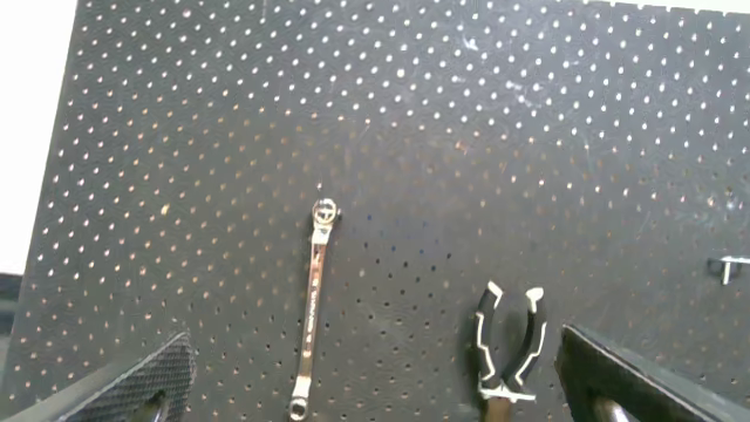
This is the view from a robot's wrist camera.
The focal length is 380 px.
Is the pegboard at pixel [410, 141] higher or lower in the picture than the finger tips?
The pegboard at pixel [410, 141] is higher in the picture.
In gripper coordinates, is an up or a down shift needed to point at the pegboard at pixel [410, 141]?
For pointing at the pegboard at pixel [410, 141], the required vertical shift in the end effector's frame is down.
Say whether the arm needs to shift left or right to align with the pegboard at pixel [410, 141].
For the pegboard at pixel [410, 141], it's right.
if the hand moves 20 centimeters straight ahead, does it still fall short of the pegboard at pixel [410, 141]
yes
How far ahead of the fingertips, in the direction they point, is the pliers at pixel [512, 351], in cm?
I'd say 18.4 centimeters.
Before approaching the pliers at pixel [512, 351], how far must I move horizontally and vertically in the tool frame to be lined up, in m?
The in-plane displacement from the gripper axis to the pliers at pixel [512, 351] amounts to 0.118 meters to the right and 0.188 meters down.
